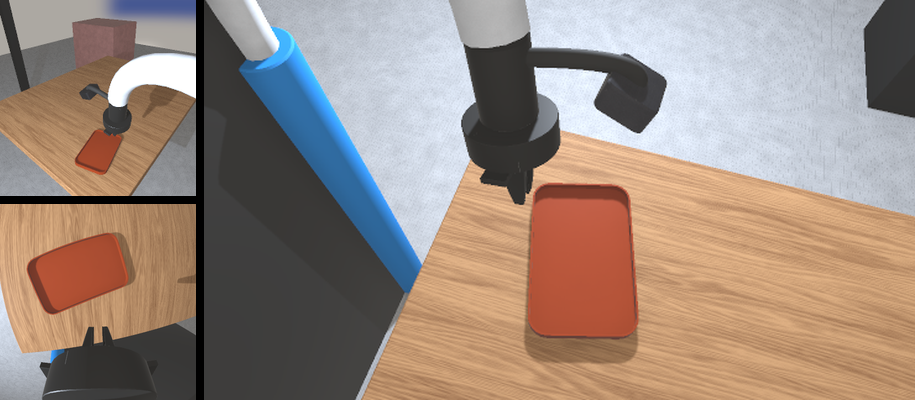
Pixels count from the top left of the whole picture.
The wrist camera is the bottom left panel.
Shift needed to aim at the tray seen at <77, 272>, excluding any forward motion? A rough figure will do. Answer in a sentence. The end effector points straight at the tray seen at <77, 272> after shifting 4 cm left and 4 cm up.
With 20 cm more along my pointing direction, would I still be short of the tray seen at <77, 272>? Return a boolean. False
